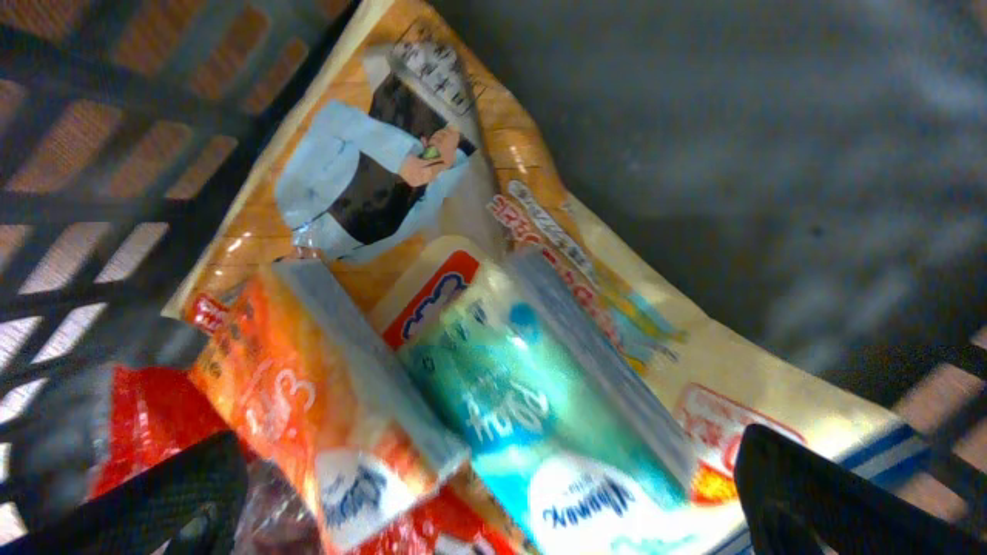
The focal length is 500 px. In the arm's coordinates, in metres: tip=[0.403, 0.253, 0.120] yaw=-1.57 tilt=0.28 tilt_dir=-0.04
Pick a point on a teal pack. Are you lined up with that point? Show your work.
Teal pack: at (531, 409)
Spot straight below the gripper: (489, 388)
Gap right in the picture ≈ 0.010 m
Gap up in the picture ≈ -0.005 m
Picture right, in the arm's axes = (cos(yaw), sin(yaw)) = (cos(-1.57), sin(-1.57)) = (0.001, -1.000)
Picture up, in the arm's axes = (-sin(yaw), cos(yaw)) = (1.000, 0.001)
Move = gap right × picture right + gap up × picture up = 0.010 × (0.001, -1.000) + (-0.005) × (1.000, 0.001) = (-0.005, -0.010) m
New position = tip + move = (0.403, 0.253) + (-0.005, -0.010) = (0.398, 0.243) m
Distance to move = √((-0.005)² + (-0.010)²) = 0.011 m
Lined up (within 0.02 m)? 0.011 < 0.02, so yes
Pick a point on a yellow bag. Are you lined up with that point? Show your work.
Yellow bag: at (386, 154)
Spot straight below the gripper: (489, 388)
Gap right in the picture ≈ -0.031 m
Gap up in the picture ≈ 0.059 m
Picture right, in the arm's axes = (cos(yaw), sin(yaw)) = (cos(-1.57), sin(-1.57)) = (0.001, -1.000)
Picture up, in the arm's axes = (-sin(yaw), cos(yaw)) = (1.000, 0.001)
Move = gap right × picture right + gap up × picture up = -0.031 × (0.001, -1.000) + 0.059 × (1.000, 0.001) = (0.059, 0.031) m
New position = tip + move = (0.403, 0.253) + (0.059, 0.031) = (0.462, 0.284) m
Distance to move = √(0.059² + 0.031²) = 0.067 m
Lined up (within 0.02 m)? 0.067 ≥ 0.02, so no
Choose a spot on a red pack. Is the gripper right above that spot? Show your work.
Red pack: at (139, 424)
Spot straight below the gripper: (489, 388)
Gap right in the picture ≈ -0.103 m
Gap up in the picture ≈ -0.020 m
Picture right, in the arm's axes = (cos(yaw), sin(yaw)) = (cos(-1.57), sin(-1.57)) = (0.001, -1.000)
Picture up, in the arm's axes = (-sin(yaw), cos(yaw)) = (1.000, 0.001)
Move = gap right × picture right + gap up × picture up = -0.103 × (0.001, -1.000) + (-0.020) × (1.000, 0.001) = (-0.020, 0.103) m
New position = tip + move = (0.403, 0.253) + (-0.020, 0.103) = (0.383, 0.356) m
Distance to move = √((-0.020)² + 0.103²) = 0.105 m
Lined up (within 0.02 m)? 0.105 ≥ 0.02, so no
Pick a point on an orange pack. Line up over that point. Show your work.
Orange pack: at (293, 384)
Spot straight below the gripper: (489, 388)
Gap right in the picture ≈ -0.050 m
Gap up in the picture ≈ 0.000 m
Picture right, in the arm's axes = (cos(yaw), sin(yaw)) = (cos(-1.57), sin(-1.57)) = (0.001, -1.000)
Picture up, in the arm's axes = (-sin(yaw), cos(yaw)) = (1.000, 0.001)
Move = gap right × picture right + gap up × picture up = -0.050 × (0.001, -1.000) + 0.000 × (1.000, 0.001) = (0.000, 0.050) m
New position = tip + move = (0.403, 0.253) + (0.000, 0.050) = (0.403, 0.303) m
Distance to move = √(0.000² + 0.050²) = 0.050 m
Lined up to begin with (within 0.02 m)? 0.050 ≥ 0.02, so no
